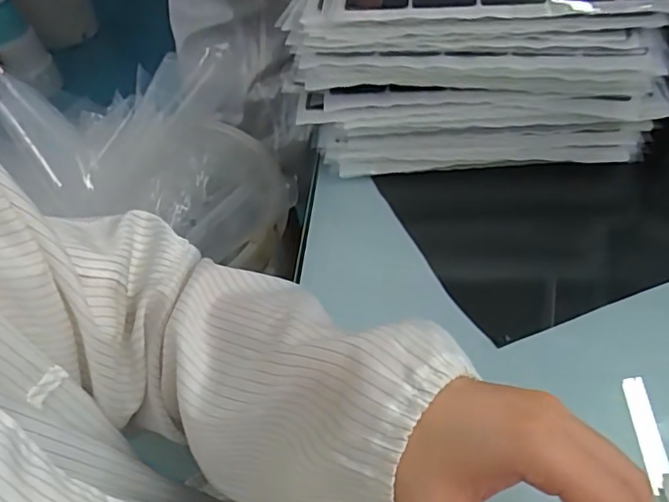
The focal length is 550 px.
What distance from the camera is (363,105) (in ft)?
1.58

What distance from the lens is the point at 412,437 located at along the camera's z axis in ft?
0.68

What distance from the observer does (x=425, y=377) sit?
0.723 ft

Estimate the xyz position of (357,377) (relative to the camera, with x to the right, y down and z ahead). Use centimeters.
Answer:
(1.0, 5.3, 22.5)

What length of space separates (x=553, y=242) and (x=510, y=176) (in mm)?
92

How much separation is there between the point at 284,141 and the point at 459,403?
88.1 cm

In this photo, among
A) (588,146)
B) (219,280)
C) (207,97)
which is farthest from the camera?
(207,97)

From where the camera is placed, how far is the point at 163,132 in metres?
0.82

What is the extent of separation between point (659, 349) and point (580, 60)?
421 millimetres

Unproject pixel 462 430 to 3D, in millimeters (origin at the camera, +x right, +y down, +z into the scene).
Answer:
(50, 70, 202)

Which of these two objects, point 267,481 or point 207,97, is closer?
point 267,481

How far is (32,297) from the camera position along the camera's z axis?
273 millimetres

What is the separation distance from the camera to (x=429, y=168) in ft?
1.71

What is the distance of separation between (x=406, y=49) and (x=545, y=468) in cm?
35.1

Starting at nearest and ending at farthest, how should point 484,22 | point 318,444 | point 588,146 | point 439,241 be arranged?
point 318,444
point 484,22
point 588,146
point 439,241

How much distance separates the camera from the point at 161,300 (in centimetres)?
33.1

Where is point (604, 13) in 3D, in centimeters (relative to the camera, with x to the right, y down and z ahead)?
(20.2, -17.5, 41.1)

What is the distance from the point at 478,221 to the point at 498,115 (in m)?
0.12

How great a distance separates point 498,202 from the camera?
0.54 m

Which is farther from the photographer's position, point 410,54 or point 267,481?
point 410,54

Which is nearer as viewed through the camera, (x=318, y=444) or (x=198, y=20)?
(x=318, y=444)

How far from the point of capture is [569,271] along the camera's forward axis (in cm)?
57.0

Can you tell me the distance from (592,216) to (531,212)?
0.06 m
